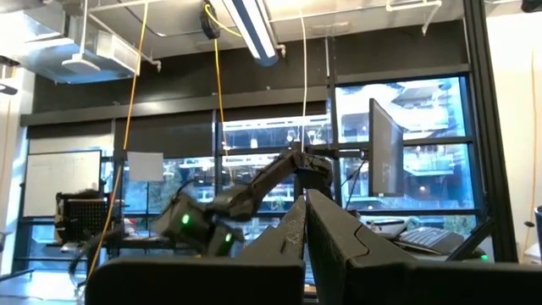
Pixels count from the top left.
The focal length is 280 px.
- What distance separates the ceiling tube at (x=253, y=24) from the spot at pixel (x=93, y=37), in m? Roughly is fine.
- About 1.8 m.
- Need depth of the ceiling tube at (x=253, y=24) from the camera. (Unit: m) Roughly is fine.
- The camera is 2.4 m from the ceiling tube at (x=253, y=24).
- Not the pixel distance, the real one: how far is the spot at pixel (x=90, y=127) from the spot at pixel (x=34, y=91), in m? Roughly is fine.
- ~1.0 m
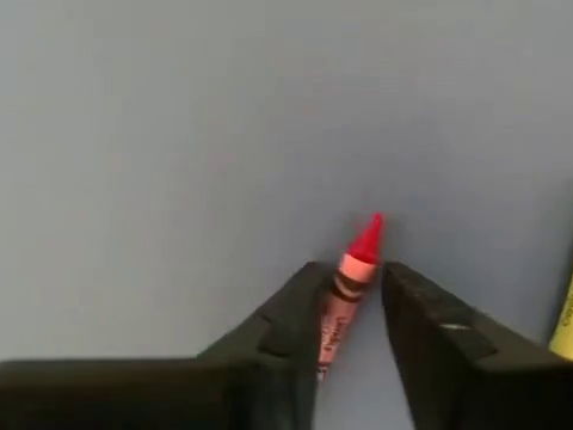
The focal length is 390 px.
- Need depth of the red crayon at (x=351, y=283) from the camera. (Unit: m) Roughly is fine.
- The camera is 0.1 m from the red crayon at (x=351, y=283).
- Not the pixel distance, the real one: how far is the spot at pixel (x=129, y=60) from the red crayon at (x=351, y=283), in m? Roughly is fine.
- ~0.1 m
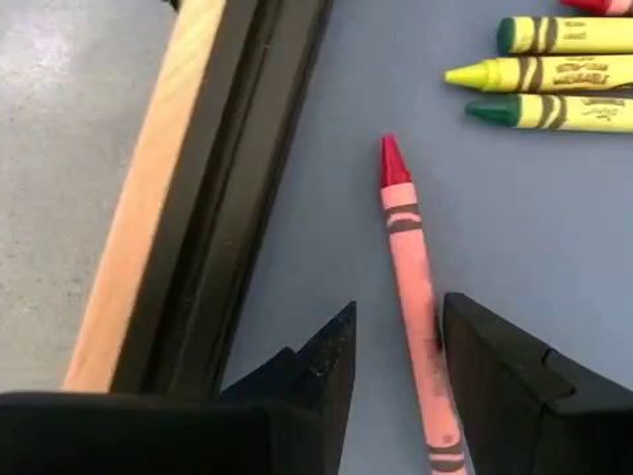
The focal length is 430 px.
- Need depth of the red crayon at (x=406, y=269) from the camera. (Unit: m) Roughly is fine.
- The camera is 0.1 m from the red crayon at (x=406, y=269).
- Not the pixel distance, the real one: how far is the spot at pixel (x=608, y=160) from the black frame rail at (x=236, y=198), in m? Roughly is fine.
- ~0.1 m
